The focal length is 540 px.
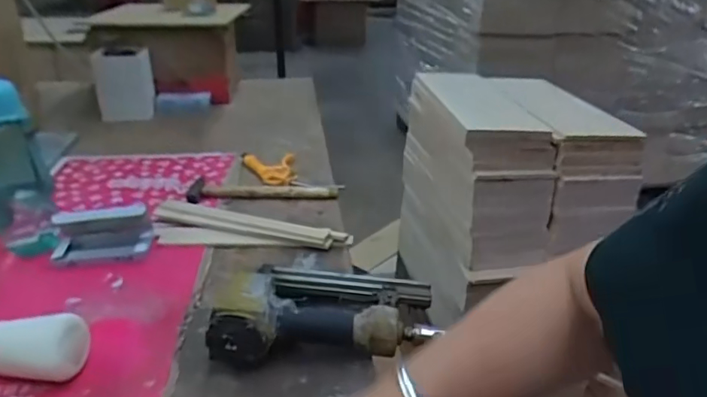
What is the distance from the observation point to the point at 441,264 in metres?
0.721

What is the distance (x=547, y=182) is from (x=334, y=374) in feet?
1.070

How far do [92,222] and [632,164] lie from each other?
2.312ft

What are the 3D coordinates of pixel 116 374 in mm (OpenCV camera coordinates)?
(-242, 180, 548)

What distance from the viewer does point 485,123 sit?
93.3 cm

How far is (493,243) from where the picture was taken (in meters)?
0.660

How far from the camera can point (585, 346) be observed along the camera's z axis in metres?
0.355

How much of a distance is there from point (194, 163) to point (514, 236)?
25.00 inches

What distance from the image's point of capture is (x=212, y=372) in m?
0.555

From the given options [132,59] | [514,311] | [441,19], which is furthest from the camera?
[441,19]

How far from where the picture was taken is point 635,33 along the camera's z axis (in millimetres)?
2097

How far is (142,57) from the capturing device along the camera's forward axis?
1.199 meters

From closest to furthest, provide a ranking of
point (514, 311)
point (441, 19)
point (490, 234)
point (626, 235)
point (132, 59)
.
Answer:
point (626, 235), point (514, 311), point (490, 234), point (132, 59), point (441, 19)

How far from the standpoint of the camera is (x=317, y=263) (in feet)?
2.378

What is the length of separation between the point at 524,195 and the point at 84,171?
0.793 m

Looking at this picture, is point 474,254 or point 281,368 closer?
point 281,368

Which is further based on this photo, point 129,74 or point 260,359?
point 129,74

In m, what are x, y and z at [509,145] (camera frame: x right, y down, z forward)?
(0.176, -0.060, 0.605)

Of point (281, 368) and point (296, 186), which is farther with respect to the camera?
point (296, 186)

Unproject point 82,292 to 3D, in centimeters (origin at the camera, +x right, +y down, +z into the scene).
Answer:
(-34.2, 11.8, 67.6)

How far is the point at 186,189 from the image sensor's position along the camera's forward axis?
0.940 meters

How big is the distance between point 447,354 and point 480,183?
0.274 metres

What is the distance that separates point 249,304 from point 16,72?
95.2 centimetres
